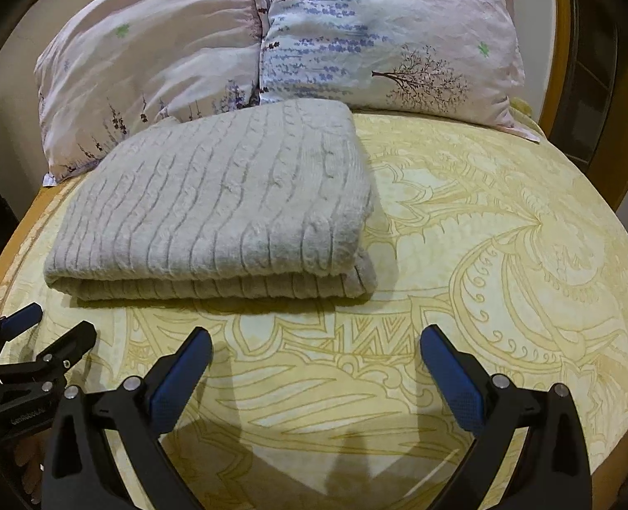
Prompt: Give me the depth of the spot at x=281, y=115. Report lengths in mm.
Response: Somewhere near 180mm.

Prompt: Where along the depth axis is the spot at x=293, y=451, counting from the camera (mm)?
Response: Roughly 81mm from the viewpoint.

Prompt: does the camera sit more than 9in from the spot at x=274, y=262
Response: No

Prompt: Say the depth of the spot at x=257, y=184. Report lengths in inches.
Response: Around 5.0in.

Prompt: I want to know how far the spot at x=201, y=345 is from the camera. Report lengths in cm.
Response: I'd estimate 9.6cm.

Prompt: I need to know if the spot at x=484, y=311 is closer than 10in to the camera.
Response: Yes

